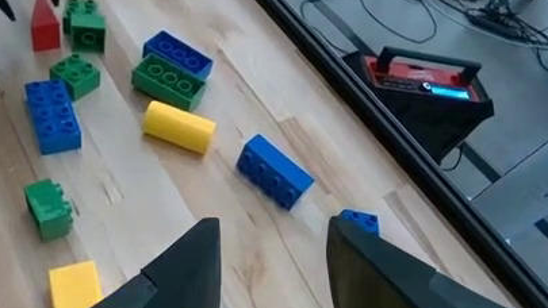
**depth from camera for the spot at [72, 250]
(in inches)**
12.0in

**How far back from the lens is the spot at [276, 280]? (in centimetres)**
34.6cm

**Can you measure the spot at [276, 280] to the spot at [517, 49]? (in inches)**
118.8in

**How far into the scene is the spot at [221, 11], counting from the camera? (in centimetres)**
53.5cm

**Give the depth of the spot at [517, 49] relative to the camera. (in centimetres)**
286.6cm

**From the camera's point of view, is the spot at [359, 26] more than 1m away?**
yes

